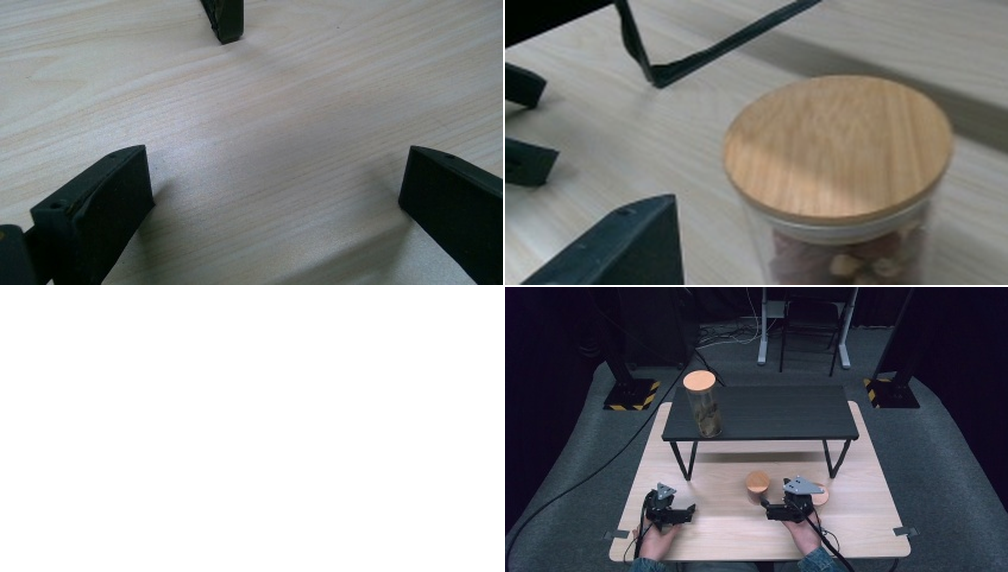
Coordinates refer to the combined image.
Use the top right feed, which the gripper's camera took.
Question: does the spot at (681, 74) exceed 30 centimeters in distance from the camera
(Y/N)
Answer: Y

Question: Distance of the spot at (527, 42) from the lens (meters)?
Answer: 0.456 meters

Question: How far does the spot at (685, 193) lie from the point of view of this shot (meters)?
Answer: 0.262 meters

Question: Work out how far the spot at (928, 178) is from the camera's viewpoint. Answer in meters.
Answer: 0.116 meters

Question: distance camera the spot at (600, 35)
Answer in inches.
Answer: 17.5 inches

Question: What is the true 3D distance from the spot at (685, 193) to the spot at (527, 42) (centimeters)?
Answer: 27.5 centimeters

